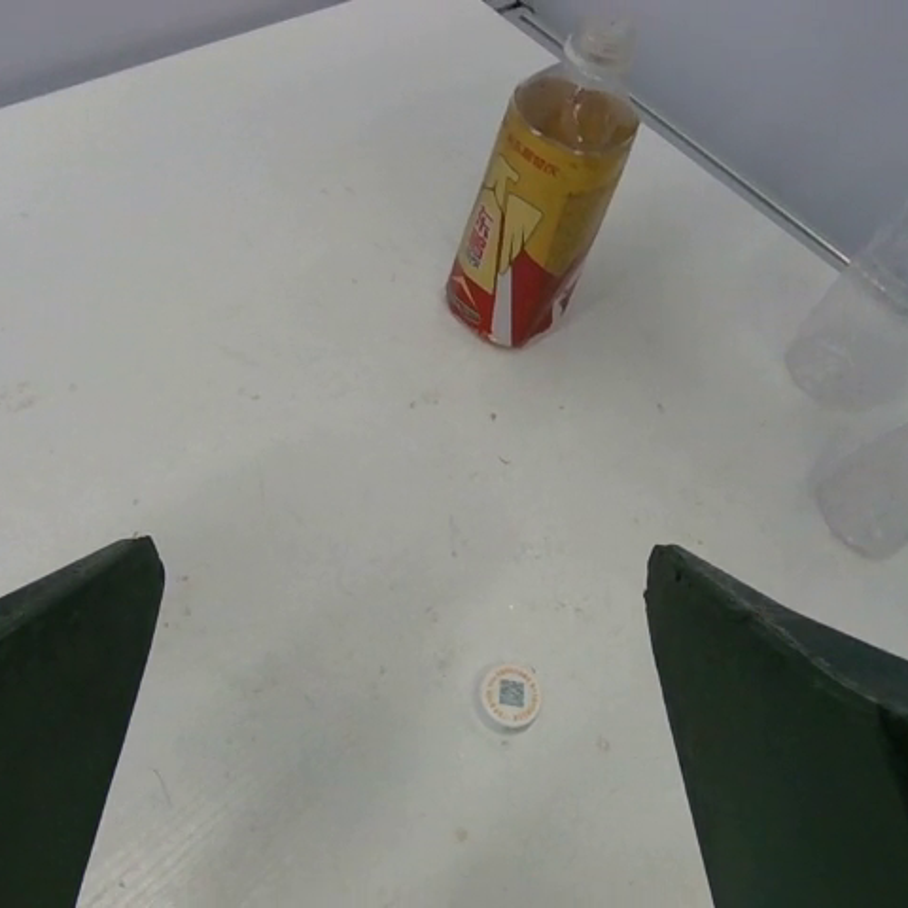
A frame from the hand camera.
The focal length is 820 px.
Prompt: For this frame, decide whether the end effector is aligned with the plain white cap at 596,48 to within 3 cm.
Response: No

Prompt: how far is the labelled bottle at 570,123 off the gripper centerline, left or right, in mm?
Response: Right 68 mm

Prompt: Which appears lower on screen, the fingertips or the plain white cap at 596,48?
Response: The fingertips

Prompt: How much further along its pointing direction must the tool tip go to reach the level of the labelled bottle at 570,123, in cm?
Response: About 28.1 cm

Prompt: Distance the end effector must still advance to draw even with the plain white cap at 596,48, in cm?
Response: About 29.0 cm

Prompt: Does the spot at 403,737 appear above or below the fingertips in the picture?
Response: Below

